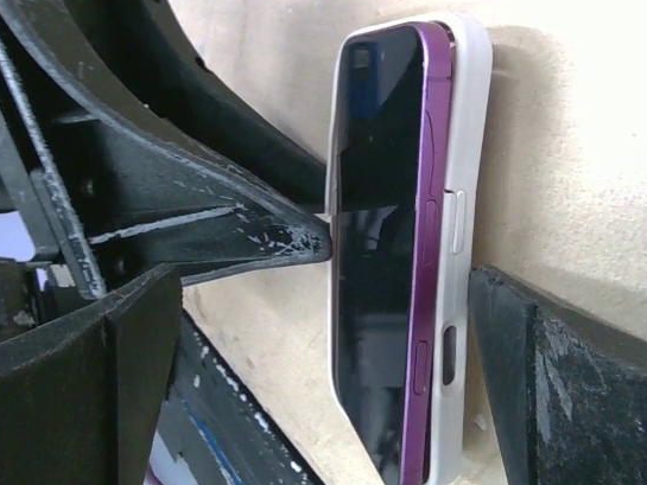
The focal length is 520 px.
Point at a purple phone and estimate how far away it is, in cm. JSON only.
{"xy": [392, 100], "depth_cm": 14.1}
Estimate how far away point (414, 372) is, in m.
0.148
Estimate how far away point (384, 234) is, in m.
0.150
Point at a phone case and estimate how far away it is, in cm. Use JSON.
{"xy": [473, 42], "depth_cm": 13.2}
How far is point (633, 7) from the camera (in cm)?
12.4
